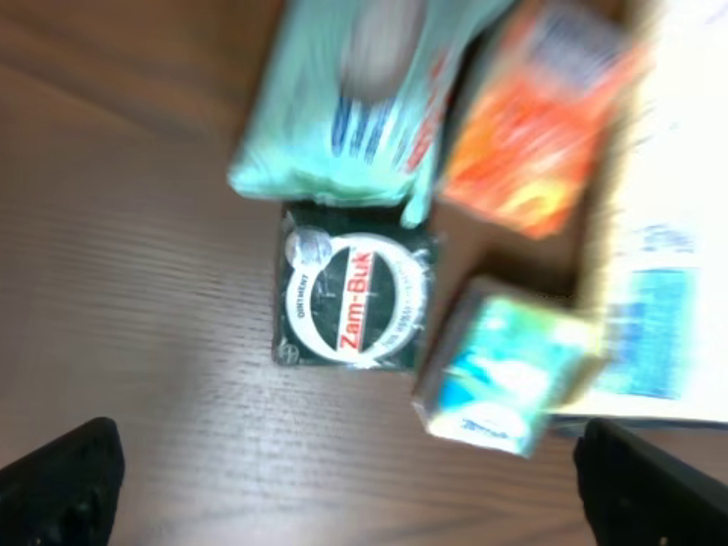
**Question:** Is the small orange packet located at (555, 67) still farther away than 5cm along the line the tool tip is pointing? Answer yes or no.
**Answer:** Yes.

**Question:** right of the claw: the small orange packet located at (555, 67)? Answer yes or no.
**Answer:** Yes.

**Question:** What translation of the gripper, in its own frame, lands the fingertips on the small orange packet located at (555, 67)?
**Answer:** Right 7.4cm, up 6.2cm and forward 11.4cm.

